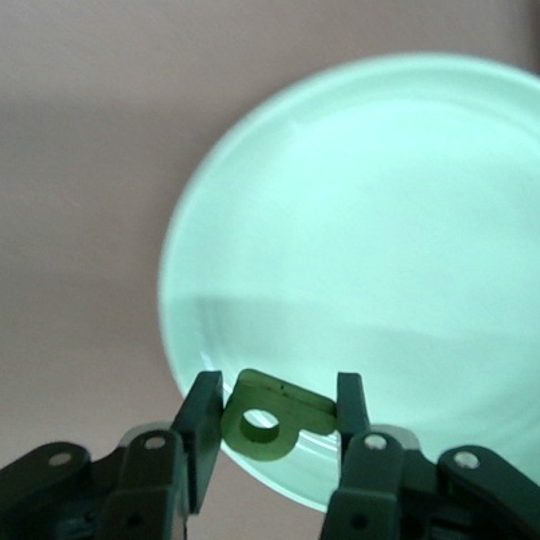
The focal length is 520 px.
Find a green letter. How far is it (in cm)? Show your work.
Pixel: (273, 412)
Opposite edges: (265, 460), (293, 385)
Apparent span = √((293 - 265)² + (460 - 385)²) = 80 px
True span ≈ 2.3 cm
Depth = focal length × true span / apparent span = 520 × 2.3 / 80 = 14.9 cm
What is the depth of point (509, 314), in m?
0.22
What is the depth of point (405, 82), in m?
0.18
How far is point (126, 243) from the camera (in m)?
0.23
